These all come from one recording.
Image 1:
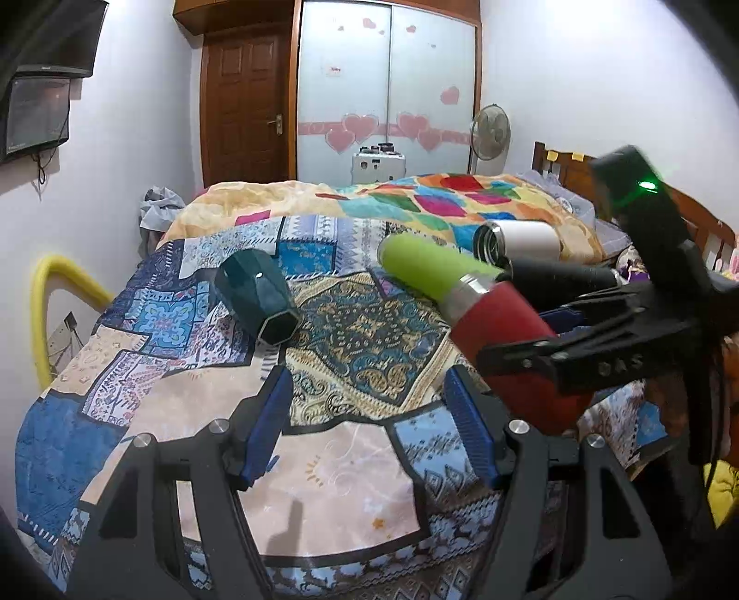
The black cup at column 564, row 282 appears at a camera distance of 0.287 m.
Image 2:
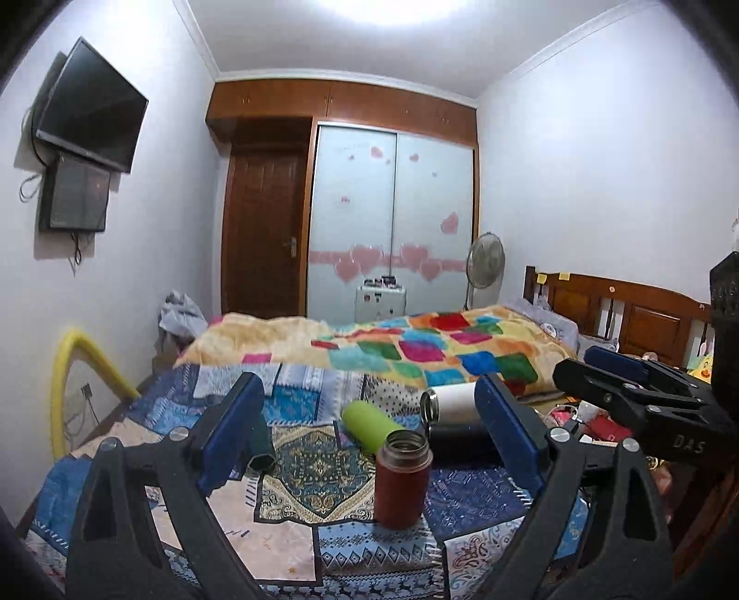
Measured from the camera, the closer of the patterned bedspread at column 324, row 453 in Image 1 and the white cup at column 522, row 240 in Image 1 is the patterned bedspread.
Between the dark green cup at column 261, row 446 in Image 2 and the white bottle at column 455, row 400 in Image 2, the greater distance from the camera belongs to the white bottle.
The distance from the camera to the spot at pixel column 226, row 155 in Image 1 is 2.223 m.
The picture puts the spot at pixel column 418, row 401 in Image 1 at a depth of 0.202 m.
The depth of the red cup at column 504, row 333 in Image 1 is 0.160 m.
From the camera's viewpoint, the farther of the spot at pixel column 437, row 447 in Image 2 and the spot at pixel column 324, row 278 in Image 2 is the spot at pixel column 324, row 278 in Image 2.
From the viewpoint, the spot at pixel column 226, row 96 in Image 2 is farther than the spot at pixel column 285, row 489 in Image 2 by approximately 1.540 m.
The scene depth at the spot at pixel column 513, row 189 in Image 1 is 1.073 m.
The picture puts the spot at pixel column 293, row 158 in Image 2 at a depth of 2.669 m.
